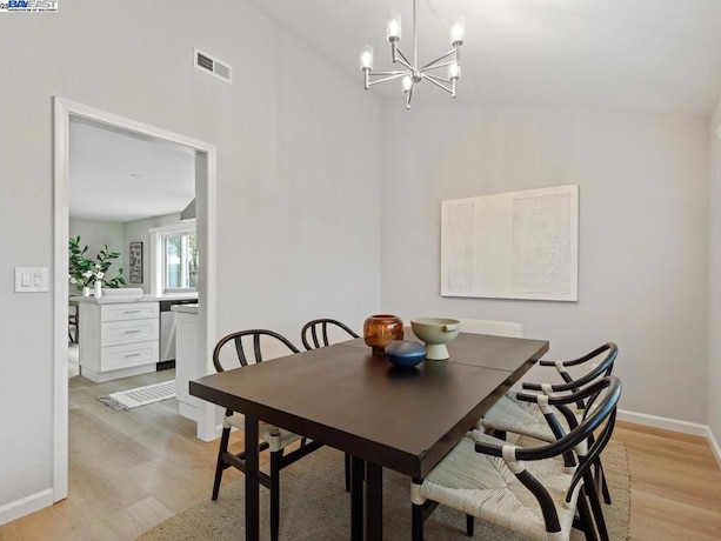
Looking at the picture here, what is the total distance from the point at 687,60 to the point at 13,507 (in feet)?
13.5

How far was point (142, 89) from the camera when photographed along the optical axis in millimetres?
2292

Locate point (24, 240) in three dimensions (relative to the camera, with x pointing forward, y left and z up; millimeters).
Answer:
(1860, 1624, 144)

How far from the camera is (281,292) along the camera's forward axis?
3.17m

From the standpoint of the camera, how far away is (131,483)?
83.1 inches

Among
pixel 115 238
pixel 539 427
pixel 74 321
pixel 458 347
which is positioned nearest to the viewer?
pixel 539 427

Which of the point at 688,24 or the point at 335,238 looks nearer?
the point at 688,24

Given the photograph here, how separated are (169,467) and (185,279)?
573cm

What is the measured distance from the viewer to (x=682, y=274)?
2758 mm

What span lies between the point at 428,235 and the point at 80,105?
3034 millimetres

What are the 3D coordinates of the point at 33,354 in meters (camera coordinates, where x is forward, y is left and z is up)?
(1.89, 1.60, -0.41)

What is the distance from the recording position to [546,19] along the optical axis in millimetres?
2190

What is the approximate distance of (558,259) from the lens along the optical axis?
3243 mm

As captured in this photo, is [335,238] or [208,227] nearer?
[208,227]

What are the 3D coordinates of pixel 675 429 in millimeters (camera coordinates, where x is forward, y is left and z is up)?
(2800, -2321, -1174)

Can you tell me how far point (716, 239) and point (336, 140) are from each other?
305 centimetres

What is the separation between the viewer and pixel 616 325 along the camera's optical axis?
9.89ft

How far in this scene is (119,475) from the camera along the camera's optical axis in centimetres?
220

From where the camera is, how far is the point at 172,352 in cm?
467

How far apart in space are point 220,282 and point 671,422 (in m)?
3.45

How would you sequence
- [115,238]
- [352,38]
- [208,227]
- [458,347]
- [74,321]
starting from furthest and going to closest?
[115,238], [74,321], [352,38], [208,227], [458,347]

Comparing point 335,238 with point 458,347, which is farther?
point 335,238

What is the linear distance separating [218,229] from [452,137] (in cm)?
249
